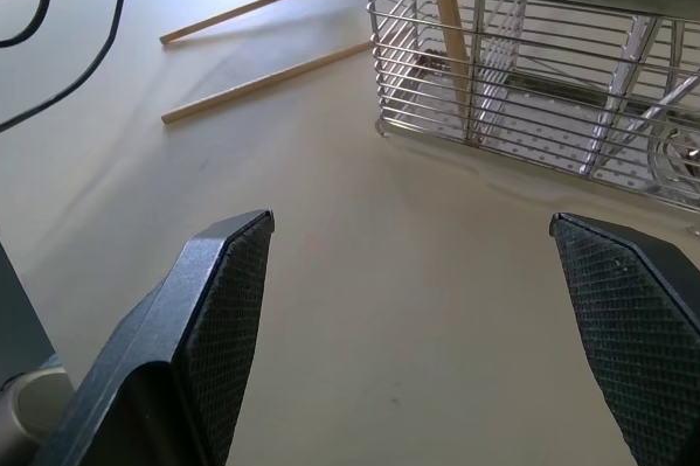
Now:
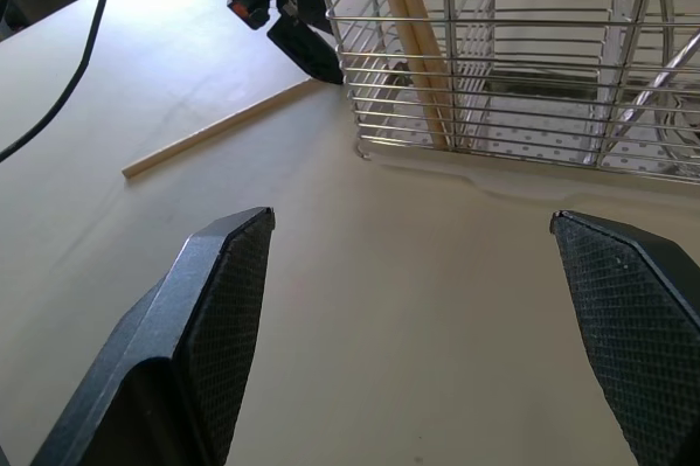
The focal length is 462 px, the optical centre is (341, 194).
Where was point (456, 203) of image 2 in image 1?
[459, 191]
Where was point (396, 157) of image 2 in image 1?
[412, 140]
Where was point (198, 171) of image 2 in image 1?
[230, 125]
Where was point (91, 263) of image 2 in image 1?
[128, 196]
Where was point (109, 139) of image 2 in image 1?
[150, 83]
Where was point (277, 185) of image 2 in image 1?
[301, 149]
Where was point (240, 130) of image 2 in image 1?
[272, 92]
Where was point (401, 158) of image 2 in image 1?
[417, 141]
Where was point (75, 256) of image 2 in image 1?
[114, 188]
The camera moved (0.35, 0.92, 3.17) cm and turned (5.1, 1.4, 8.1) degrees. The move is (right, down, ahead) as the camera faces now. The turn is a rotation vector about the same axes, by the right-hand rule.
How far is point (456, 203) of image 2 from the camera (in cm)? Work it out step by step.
In image 1: (459, 191)
Lens distortion: small
With the camera's turn undone = (459, 191) rotated by (-5.1, -1.4, -8.1) degrees = (449, 216)
Disparity in y = 216 - 203 = 13 px
Pixels from centre = 216 - 194 = 22 px
Depth = (focal length * move down - pixels from centre * move ahead) / disparity = (462 * 0.92 - 22 * 3.17) / 13 = (425.04 - 69.74) / 13 = 355.3 / 13 = 27.3 cm
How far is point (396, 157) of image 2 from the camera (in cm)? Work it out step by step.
In image 1: (412, 140)
Lens distortion: small
With the camera's turn undone = (412, 140) rotated by (-5.1, -1.4, -8.1) degrees = (395, 173)
Disparity in y = 173 - 157 = 16 px
Pixels from centre = 173 - 194 = -21 px
Depth = (focal length * move down - pixels from centre * move ahead) / disparity = (462 * 0.92 - (-21) * 3.17) / 16 = (425.04 - (-66.57)) / 16 = 491.61 / 16 = 30.7 cm
